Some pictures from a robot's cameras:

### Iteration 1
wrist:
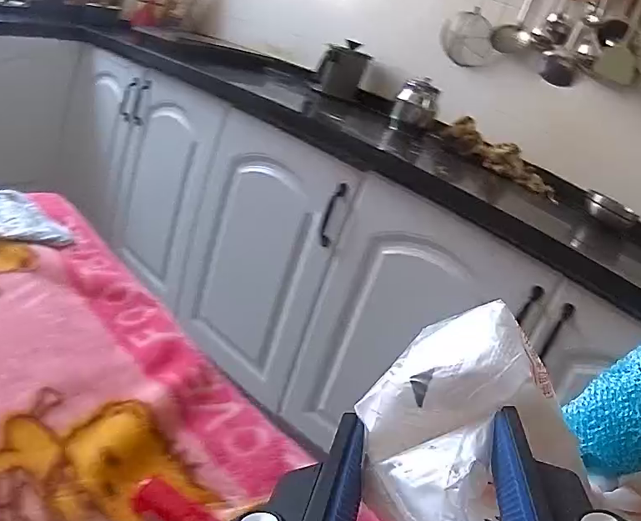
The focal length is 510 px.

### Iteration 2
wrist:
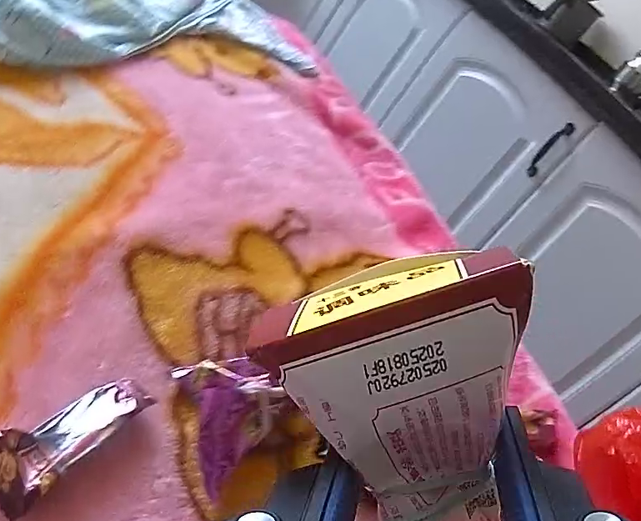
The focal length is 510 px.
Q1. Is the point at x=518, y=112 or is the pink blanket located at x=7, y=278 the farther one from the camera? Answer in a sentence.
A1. My answer is the point at x=518, y=112.

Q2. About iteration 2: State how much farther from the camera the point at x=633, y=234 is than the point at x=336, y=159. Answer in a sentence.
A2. The point at x=633, y=234 sits 27.9 cm further back.

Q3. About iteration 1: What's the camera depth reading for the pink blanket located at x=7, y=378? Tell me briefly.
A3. 38.3 cm from the camera.

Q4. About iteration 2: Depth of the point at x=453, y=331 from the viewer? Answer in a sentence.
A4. I'd say 9.3 cm.

